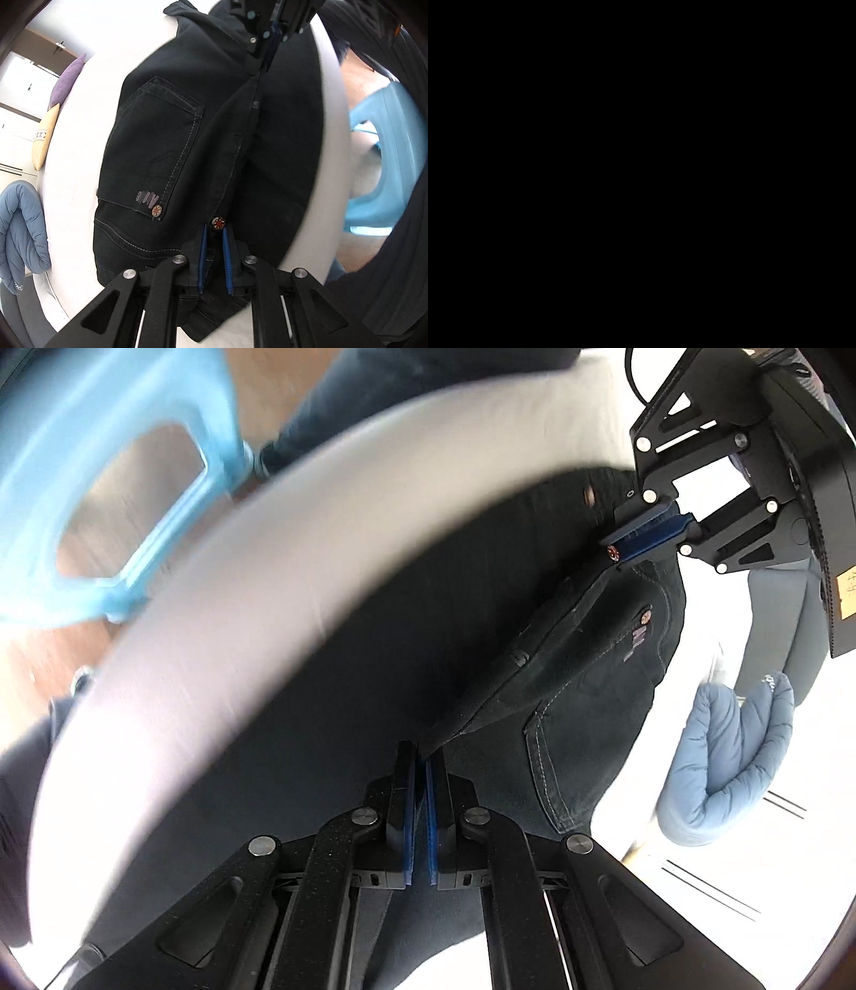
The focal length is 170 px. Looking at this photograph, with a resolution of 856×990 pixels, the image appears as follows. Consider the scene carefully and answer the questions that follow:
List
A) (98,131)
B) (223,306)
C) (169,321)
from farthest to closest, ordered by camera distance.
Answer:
(98,131) > (223,306) > (169,321)

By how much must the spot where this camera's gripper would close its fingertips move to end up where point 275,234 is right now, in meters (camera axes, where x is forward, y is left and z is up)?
(0.003, -0.055, -0.009)

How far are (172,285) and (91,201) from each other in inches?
12.06

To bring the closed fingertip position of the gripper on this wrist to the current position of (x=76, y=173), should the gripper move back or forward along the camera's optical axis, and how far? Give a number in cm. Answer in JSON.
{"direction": "forward", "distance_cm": 17.9}

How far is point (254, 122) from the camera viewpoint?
13.4cm

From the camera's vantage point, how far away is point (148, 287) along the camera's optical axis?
0.205ft

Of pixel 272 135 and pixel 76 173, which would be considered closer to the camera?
pixel 272 135

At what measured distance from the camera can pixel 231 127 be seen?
0.453 feet

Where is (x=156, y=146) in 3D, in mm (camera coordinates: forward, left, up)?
(151, 56, 37)

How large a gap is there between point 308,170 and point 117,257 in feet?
0.684

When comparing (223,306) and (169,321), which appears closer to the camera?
(169,321)

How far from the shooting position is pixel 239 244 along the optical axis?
0.311 feet

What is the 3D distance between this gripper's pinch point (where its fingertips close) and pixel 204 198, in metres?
0.025

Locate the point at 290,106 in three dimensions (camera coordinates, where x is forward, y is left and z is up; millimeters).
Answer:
(144, -79, 82)

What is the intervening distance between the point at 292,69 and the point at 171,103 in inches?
6.03

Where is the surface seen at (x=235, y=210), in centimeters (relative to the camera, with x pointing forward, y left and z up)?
(13.8, -1.8, -2.1)

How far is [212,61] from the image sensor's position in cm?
14.9

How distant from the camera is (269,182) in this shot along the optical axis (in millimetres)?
138

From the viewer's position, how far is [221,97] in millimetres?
149

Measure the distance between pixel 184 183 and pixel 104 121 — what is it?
11.80 inches

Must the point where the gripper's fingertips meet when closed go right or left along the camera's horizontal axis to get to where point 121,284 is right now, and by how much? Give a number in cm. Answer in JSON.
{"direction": "left", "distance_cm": 4.3}

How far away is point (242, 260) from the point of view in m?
0.079

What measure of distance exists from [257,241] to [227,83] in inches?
6.25

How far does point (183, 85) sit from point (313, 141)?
0.489 feet

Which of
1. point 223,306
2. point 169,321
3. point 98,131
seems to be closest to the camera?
point 169,321

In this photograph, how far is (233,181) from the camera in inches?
5.11

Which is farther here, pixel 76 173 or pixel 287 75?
pixel 76 173
